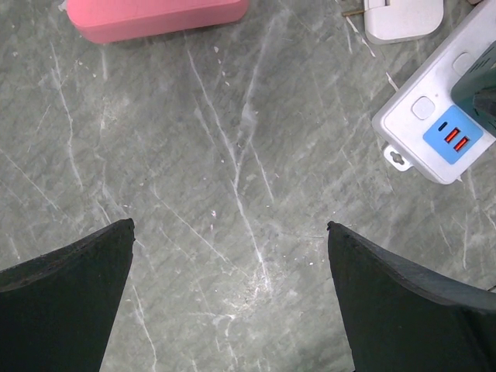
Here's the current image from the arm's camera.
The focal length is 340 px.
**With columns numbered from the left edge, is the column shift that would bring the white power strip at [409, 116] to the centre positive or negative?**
negative

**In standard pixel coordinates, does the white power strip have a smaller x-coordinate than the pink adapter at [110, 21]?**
no

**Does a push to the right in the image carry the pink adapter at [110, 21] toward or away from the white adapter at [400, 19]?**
toward

